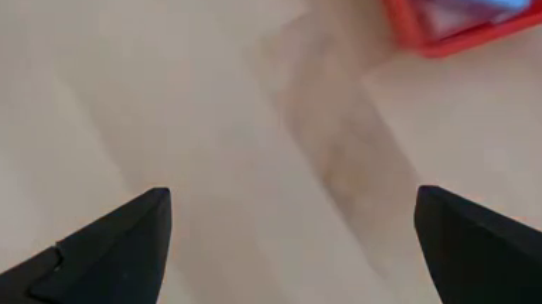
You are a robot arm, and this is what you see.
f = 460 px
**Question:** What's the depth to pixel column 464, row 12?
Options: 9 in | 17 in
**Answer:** 9 in

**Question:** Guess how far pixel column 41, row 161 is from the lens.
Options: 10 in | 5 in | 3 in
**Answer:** 10 in

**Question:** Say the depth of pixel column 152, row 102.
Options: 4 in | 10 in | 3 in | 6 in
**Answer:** 10 in

